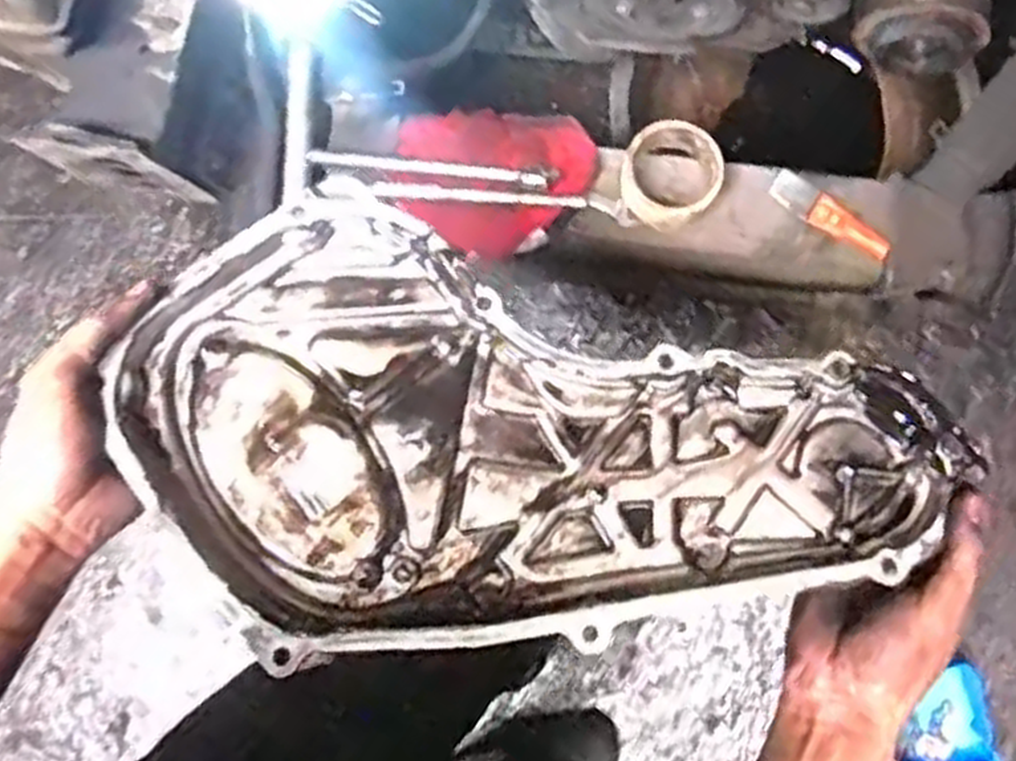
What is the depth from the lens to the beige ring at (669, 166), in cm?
88.5
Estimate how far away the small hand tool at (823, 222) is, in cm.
90.5
